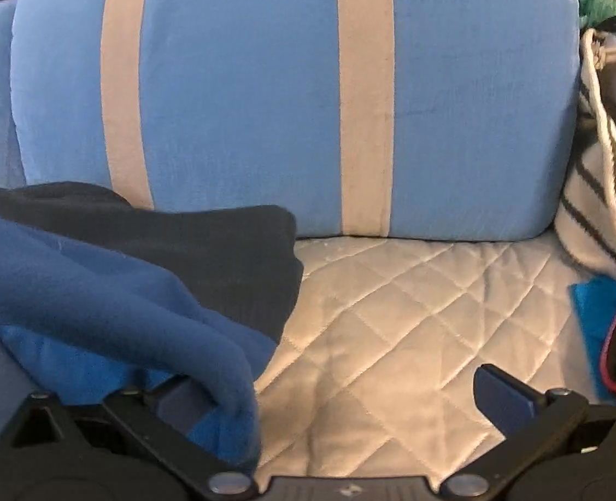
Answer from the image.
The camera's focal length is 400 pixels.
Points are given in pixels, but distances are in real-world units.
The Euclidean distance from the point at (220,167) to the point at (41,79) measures 24 centimeters.
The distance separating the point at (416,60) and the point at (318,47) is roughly 8 centimeters.
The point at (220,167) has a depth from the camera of 35 centimeters.
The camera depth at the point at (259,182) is 36 centimeters.
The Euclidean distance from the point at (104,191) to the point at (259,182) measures 16 centimeters.
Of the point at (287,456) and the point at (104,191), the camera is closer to the point at (287,456).
